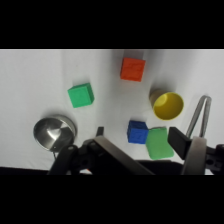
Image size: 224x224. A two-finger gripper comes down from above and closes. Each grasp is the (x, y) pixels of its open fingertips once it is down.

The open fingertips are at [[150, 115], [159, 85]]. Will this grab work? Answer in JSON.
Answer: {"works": false, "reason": "slips"}

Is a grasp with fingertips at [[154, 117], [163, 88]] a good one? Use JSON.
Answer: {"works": true}

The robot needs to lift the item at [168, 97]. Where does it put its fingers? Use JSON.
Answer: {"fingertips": [[154, 115], [177, 91]]}

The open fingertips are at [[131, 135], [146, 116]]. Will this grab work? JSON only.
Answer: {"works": false, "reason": "finger_hits_object"}

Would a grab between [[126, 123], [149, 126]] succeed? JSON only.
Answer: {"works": true}

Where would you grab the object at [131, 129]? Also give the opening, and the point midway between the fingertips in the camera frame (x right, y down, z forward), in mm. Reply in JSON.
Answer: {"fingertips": [[123, 130], [149, 132]], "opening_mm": 89, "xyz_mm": [84, 62, 420]}

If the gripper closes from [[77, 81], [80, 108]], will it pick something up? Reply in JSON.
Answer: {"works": true}

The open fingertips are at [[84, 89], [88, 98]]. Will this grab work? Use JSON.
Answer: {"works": false, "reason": "too_narrow"}

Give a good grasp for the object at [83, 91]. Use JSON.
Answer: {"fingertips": [[78, 81], [88, 106]]}

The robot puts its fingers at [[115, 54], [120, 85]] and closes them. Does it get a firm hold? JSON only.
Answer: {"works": false, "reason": "slips"}

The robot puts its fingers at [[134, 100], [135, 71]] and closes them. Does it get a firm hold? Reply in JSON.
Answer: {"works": false, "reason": "finger_hits_object"}

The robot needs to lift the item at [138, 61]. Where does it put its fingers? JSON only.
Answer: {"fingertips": [[118, 67], [144, 71]]}

